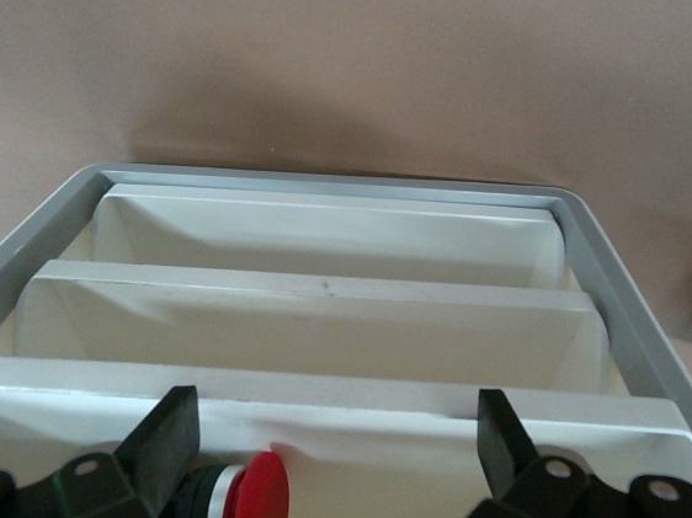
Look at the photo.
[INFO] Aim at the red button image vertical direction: down
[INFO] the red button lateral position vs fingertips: 2.3 centimetres left
